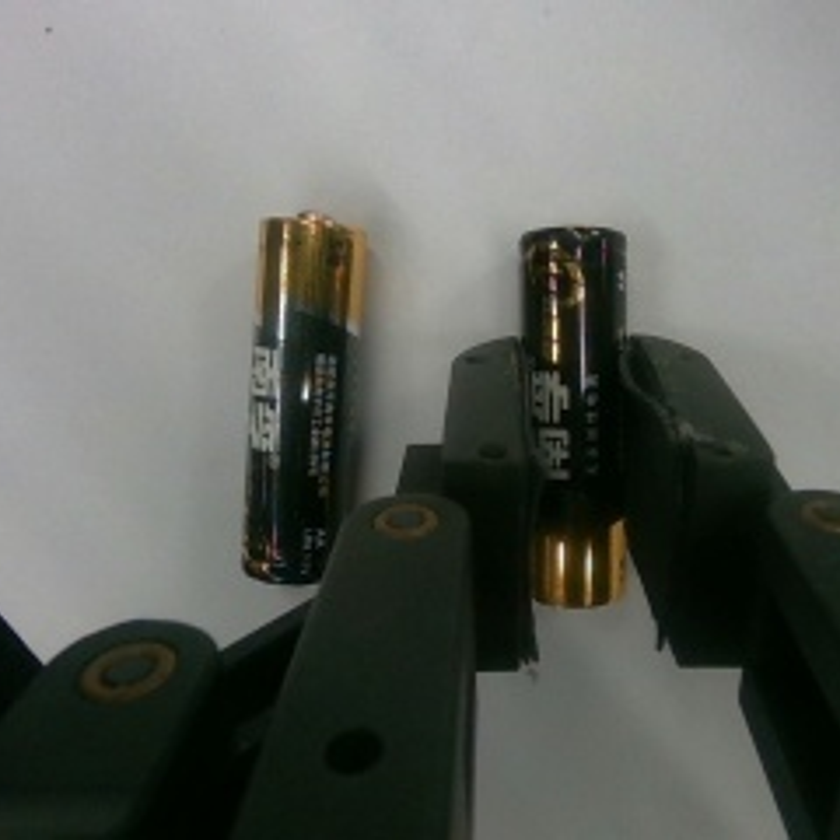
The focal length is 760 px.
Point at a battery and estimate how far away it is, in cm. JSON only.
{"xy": [313, 250], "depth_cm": 9.9}
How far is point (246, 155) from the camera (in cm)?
11.1
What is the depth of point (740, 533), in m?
0.074
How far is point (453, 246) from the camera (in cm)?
10.9
